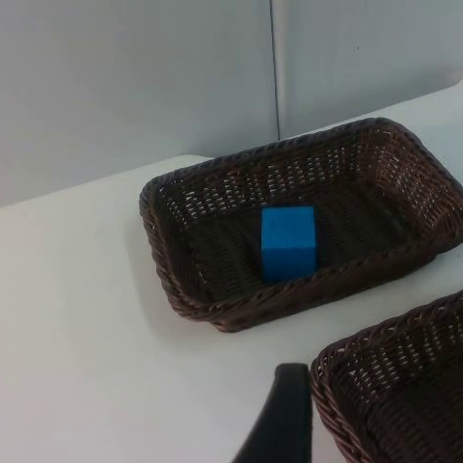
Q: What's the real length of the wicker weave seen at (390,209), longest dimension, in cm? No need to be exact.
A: 29
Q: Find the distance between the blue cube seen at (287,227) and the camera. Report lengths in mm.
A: 541
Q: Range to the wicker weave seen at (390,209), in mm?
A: 625
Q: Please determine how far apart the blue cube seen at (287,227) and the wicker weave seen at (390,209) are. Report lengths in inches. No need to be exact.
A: 6
